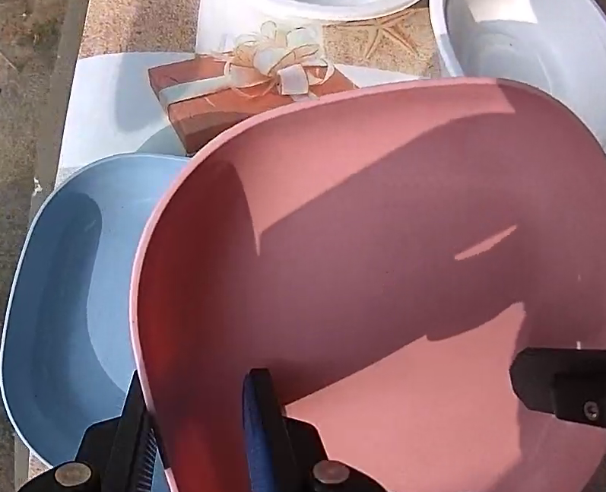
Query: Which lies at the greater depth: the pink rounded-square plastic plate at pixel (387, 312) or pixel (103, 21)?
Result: Pixel (103, 21)
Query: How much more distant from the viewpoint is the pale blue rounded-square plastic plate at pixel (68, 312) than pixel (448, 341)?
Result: 4.0 cm
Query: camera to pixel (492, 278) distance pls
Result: 13.7 cm
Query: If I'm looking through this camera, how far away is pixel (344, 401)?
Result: 12.9 cm
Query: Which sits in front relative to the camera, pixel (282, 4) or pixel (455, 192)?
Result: Pixel (455, 192)
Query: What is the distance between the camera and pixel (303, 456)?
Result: 8.6 cm
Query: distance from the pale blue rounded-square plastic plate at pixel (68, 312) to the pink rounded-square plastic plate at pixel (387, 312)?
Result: 12.9 cm
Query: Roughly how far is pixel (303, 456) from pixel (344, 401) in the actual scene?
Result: 4.4 cm
